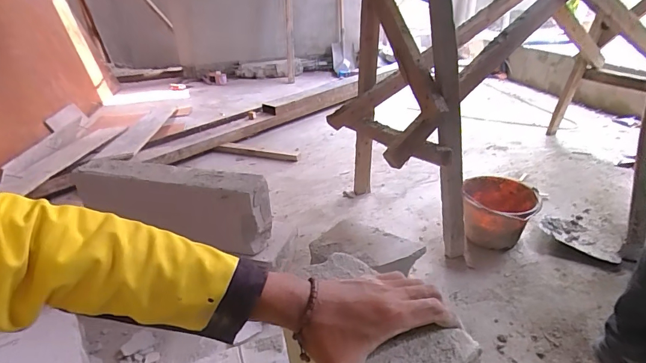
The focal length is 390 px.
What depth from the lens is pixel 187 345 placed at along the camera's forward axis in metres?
0.932

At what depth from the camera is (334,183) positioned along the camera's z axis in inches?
65.15

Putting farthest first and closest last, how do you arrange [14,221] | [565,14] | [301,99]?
[301,99] → [565,14] → [14,221]

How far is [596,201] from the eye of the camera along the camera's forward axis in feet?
4.723

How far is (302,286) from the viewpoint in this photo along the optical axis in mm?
359

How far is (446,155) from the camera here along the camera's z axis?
1.068 m

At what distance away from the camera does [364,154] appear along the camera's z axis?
5.003 ft

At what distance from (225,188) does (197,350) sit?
395 millimetres

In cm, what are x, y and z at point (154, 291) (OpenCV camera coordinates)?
(-13.9, 9.0, 32.3)

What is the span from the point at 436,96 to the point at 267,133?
1.418 metres

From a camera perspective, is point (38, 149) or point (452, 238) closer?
point (452, 238)

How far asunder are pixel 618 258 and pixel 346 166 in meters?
1.042

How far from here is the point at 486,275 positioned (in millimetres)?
1109

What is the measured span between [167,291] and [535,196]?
1.212 m

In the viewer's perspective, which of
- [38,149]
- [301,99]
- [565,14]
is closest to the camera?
[565,14]

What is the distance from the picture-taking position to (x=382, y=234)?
3.755ft

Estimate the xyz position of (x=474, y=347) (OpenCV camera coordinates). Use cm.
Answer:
(13.3, 14.5, 34.2)

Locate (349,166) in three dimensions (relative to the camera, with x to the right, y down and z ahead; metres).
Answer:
(0.120, -0.070, 1.795)

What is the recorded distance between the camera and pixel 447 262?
1.190 m

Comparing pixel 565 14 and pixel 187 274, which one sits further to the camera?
pixel 565 14

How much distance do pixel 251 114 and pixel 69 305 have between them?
203.1 centimetres

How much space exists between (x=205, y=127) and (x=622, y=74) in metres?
2.105
